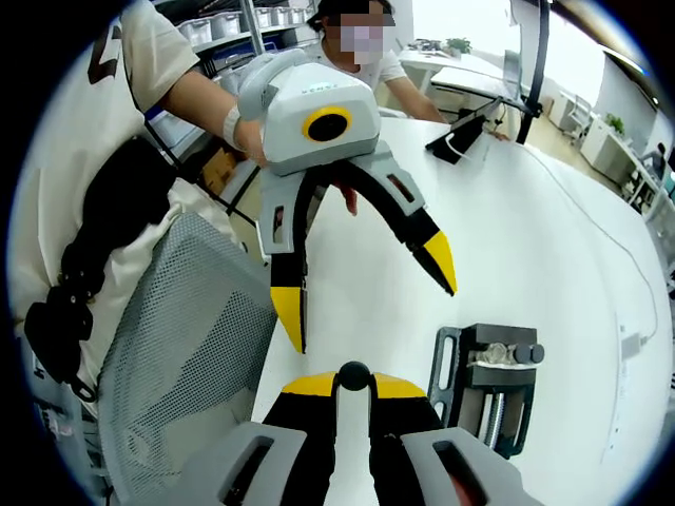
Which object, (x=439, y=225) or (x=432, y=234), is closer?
(x=432, y=234)

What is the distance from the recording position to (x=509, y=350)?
0.526ft

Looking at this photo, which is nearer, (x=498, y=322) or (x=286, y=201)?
(x=286, y=201)

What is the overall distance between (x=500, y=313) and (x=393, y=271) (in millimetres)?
148

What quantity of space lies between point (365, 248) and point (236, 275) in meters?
0.164

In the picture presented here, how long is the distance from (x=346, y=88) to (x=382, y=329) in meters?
0.223

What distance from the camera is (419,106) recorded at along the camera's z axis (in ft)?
1.885

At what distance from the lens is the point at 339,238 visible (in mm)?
303

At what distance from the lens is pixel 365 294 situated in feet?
0.851

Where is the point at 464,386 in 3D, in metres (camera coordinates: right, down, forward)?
(0.111, 0.115, 0.172)

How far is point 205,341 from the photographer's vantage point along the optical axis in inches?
7.96

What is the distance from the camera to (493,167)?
35.6cm

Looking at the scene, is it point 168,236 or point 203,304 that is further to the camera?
point 203,304

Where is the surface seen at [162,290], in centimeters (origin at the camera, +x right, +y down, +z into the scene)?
(-18.5, 2.3, 16.4)

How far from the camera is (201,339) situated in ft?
0.653

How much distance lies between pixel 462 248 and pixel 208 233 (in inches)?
12.16

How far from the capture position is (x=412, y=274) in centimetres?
26.5
